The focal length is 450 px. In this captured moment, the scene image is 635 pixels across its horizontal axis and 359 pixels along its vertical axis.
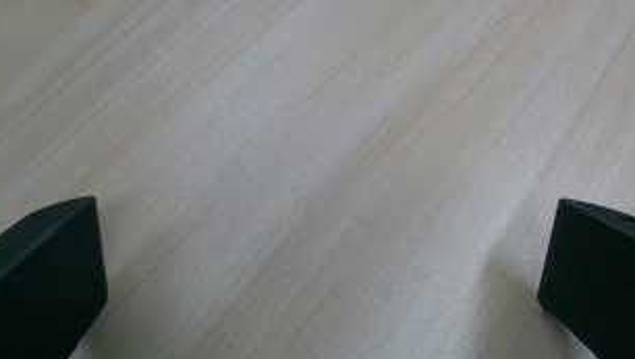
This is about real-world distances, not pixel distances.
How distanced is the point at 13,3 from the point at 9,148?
0.175 ft

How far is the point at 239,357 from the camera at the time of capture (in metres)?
0.092

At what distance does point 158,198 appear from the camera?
0.106 meters

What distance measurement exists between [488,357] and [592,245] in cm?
3.3

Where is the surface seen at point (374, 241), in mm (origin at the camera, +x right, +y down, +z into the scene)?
(13, 14, 106)

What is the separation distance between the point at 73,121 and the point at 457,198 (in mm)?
100

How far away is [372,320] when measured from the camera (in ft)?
0.319

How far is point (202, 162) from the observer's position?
0.365 feet

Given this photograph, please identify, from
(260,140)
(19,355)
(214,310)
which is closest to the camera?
(19,355)

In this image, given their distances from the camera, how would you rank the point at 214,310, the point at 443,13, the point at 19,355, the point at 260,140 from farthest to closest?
the point at 443,13, the point at 260,140, the point at 214,310, the point at 19,355

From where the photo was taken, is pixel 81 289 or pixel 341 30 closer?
pixel 81 289

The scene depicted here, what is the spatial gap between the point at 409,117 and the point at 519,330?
5.7 centimetres

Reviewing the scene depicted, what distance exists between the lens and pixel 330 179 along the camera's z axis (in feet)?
0.368

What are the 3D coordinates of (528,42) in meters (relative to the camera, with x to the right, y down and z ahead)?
(0.062, -0.040, 0.138)

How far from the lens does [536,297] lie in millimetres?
103

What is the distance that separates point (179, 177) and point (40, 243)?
0.046 metres

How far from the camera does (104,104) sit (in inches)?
4.60

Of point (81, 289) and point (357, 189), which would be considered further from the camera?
point (357, 189)

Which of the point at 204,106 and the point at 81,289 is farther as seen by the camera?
the point at 204,106

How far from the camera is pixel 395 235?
0.350 feet

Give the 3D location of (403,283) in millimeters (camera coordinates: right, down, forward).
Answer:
(19, 23, 102)

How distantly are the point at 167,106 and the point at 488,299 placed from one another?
0.301 feet

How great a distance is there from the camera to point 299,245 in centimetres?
10.4
